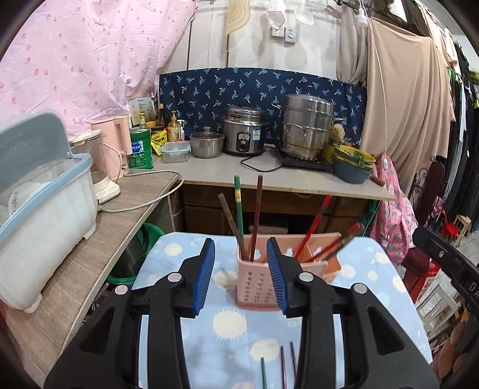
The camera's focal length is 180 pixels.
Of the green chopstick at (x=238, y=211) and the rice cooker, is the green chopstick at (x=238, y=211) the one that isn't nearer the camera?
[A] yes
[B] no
B

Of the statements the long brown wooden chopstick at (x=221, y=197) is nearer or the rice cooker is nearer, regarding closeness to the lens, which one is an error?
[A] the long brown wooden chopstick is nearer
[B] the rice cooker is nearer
B

